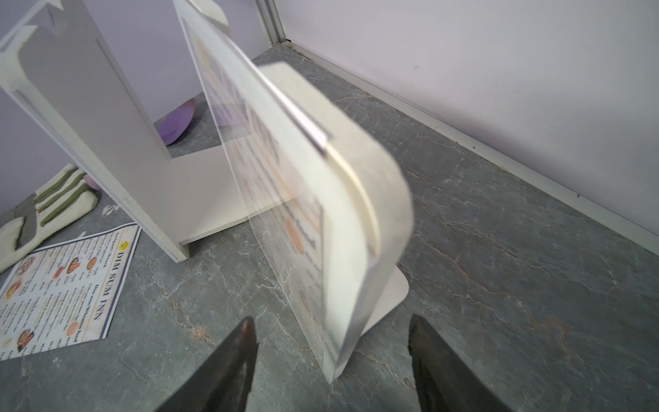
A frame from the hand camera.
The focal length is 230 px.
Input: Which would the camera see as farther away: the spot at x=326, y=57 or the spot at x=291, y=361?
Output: spot at x=326, y=57
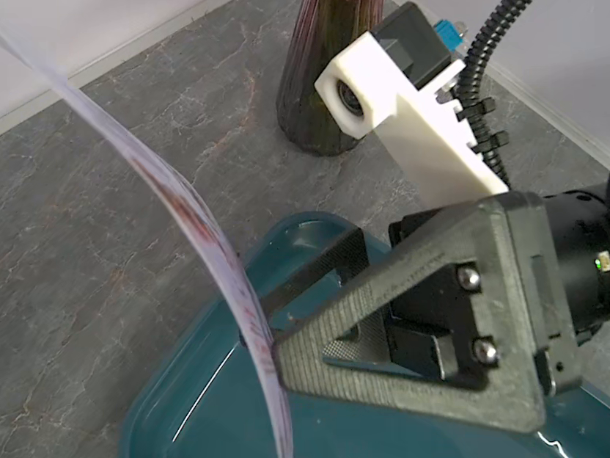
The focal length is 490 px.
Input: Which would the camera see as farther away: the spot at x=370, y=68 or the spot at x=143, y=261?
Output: spot at x=143, y=261
